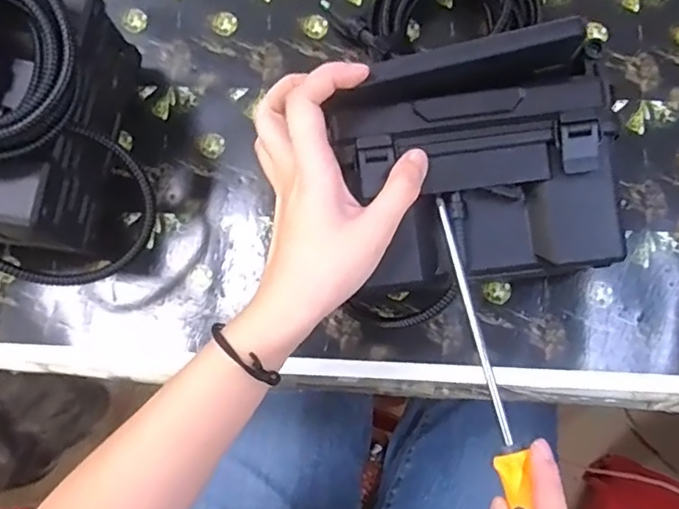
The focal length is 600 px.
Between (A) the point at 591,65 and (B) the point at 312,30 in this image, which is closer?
(A) the point at 591,65

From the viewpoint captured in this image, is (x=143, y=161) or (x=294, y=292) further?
(x=143, y=161)

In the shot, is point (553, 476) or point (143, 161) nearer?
point (553, 476)

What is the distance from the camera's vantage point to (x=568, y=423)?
1082 mm

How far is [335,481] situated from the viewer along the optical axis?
0.571 m

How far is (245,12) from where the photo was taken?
0.492 meters

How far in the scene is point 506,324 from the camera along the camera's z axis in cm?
42.6

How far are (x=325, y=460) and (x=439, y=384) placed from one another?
200 millimetres

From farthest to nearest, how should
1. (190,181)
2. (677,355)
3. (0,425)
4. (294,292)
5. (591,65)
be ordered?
(0,425), (190,181), (677,355), (591,65), (294,292)

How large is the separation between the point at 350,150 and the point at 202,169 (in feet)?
0.542

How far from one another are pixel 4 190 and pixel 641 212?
425 millimetres

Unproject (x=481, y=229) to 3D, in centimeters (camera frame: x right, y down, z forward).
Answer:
(8.5, -1.5, 35.5)

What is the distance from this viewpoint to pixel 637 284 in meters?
0.423

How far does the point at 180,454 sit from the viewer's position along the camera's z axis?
343 mm

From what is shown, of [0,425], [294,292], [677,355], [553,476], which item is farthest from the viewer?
[0,425]

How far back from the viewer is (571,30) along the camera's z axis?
336 millimetres

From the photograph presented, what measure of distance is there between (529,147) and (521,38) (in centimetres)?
6.0

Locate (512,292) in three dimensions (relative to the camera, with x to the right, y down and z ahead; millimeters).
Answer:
(126, 28, 430)

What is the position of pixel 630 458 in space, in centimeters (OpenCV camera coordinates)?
(51.4, 36.0, 102.1)

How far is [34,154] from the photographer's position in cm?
37.0

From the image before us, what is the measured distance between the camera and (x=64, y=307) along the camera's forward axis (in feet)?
1.476

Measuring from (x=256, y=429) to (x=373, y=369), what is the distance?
0.651 ft

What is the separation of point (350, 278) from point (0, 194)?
0.715 feet
